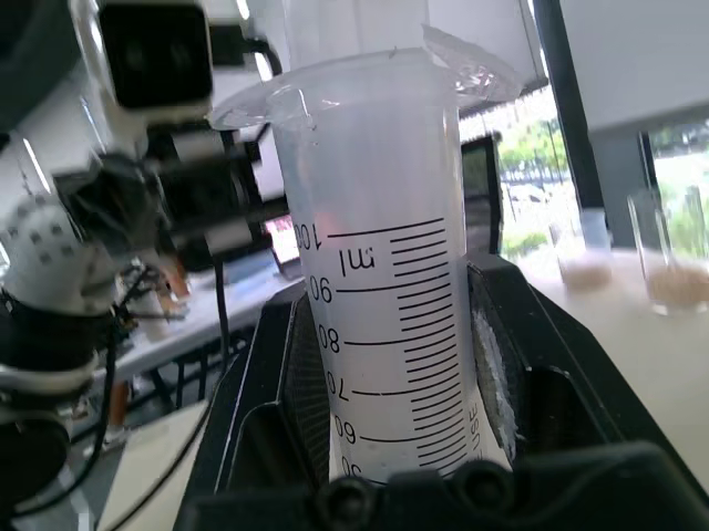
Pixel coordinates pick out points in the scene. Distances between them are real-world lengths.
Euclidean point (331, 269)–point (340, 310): 0.8 cm
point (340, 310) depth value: 8.2 cm
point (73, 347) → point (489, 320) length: 27.0 cm
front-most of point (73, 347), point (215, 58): point (215, 58)
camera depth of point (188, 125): 16.8 cm
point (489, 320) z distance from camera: 7.6 cm
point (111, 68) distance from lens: 15.7 cm
